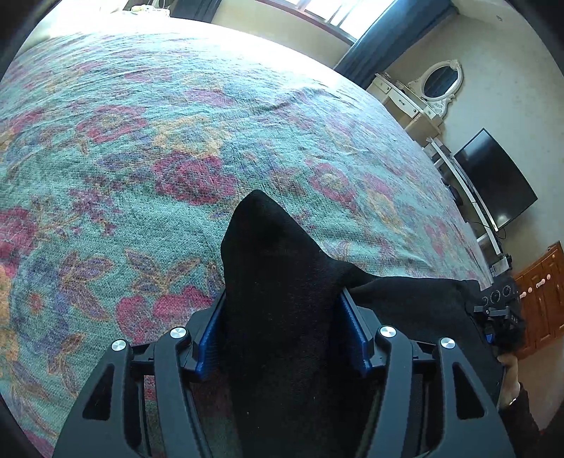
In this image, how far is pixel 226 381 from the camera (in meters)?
0.089

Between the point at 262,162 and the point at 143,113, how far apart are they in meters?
0.132

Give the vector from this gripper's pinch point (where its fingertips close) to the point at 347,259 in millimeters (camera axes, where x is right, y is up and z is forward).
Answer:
(55, 15, 46)

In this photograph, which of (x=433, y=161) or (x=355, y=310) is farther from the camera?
(x=433, y=161)

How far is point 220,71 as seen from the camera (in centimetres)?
27.8

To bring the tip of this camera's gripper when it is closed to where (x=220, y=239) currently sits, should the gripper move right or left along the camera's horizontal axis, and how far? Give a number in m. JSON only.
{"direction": "left", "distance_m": 0.038}

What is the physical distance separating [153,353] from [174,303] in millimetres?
38

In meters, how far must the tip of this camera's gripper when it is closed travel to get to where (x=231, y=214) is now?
0.062

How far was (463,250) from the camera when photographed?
43.8 centimetres

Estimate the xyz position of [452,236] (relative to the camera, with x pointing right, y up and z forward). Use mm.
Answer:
(430, -3, 423)

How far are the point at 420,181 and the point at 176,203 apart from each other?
0.601 meters

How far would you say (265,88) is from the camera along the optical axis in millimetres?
306

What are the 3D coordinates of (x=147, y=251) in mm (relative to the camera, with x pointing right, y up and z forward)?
(-76, -9, 104)

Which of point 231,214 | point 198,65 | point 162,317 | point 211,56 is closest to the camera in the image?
point 162,317

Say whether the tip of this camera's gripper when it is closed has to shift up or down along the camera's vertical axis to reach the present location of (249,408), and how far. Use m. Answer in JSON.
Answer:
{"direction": "down", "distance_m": 0.049}

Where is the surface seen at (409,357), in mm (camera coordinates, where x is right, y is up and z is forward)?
(44, -42, 56)

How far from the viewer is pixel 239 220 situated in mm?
115

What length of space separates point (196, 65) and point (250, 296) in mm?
382

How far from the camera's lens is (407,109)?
1711 mm

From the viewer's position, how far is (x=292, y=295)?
4.04 inches

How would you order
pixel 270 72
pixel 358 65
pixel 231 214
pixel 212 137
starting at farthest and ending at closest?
pixel 358 65
pixel 270 72
pixel 212 137
pixel 231 214

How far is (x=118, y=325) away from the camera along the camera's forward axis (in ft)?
0.250

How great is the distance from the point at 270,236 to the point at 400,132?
1041 millimetres

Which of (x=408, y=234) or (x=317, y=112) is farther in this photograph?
(x=317, y=112)

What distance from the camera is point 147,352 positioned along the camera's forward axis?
6.2cm

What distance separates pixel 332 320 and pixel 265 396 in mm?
53

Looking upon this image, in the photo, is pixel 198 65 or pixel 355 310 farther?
pixel 198 65
